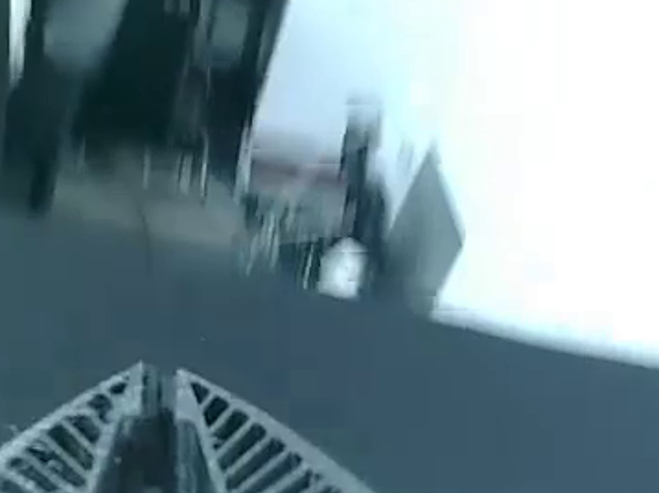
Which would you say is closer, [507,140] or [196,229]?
[507,140]

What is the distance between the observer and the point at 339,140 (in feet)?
8.405

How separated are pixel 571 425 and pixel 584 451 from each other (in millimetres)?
18

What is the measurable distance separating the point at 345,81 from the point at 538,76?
91.9 cm

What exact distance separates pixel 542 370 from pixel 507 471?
89 millimetres

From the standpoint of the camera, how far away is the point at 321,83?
2.457 metres

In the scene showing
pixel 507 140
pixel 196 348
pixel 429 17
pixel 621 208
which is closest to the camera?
pixel 196 348

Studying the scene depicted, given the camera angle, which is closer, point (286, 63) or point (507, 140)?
point (507, 140)

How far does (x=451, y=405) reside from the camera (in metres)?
0.494

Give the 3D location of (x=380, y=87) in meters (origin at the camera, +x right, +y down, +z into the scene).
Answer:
(0.138, -0.441, 2.350)

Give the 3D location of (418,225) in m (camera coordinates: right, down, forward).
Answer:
(0.209, -0.050, 2.027)

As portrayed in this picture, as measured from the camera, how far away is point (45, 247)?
1.630 feet

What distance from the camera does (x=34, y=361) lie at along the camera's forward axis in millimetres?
429

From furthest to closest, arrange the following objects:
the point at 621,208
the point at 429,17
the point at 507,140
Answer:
the point at 429,17, the point at 507,140, the point at 621,208

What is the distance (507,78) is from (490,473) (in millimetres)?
1355

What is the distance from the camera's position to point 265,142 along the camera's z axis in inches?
101.13

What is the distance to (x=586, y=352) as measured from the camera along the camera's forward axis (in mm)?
562

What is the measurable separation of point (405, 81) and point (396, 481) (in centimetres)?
181.9

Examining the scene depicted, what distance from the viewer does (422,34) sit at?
2.094m

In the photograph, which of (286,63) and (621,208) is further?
(286,63)

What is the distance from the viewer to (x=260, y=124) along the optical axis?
252.7 cm

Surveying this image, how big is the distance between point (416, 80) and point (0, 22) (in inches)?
54.64

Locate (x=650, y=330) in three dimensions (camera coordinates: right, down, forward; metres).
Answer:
(0.456, 0.120, 1.279)
